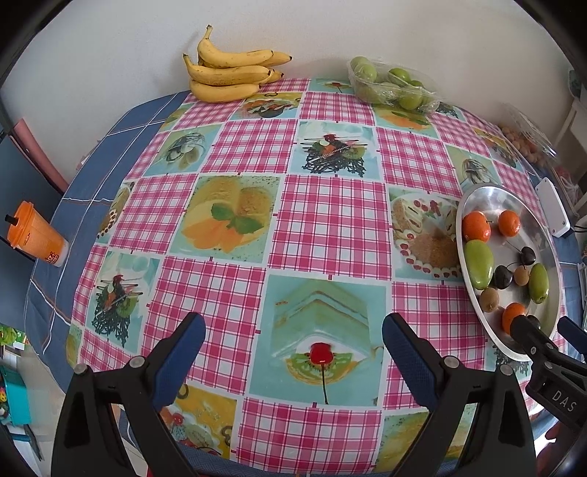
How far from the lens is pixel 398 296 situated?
19.9 centimetres

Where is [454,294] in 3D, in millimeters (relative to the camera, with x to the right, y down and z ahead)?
(173, 45, 192)

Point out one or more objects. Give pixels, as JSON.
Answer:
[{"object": "orange lidded cup", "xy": [35, 239]}]

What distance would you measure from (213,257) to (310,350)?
13.6 centimetres

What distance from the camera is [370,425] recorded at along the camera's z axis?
0.147 m

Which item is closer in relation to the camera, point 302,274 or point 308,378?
point 308,378

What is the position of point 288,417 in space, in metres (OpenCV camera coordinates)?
(-0.004, 0.143, 0.157)

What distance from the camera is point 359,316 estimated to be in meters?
0.193

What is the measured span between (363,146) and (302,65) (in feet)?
0.957

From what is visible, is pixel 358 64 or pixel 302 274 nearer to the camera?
pixel 302 274

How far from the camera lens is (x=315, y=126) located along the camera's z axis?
1.010ft

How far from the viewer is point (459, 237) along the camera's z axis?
0.601ft

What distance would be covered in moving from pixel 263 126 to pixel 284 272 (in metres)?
0.245

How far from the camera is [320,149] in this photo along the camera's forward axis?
288mm

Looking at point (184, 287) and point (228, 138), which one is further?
point (228, 138)

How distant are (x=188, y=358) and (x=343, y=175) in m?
0.254

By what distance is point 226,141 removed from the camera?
311 mm

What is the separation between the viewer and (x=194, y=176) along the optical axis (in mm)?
282
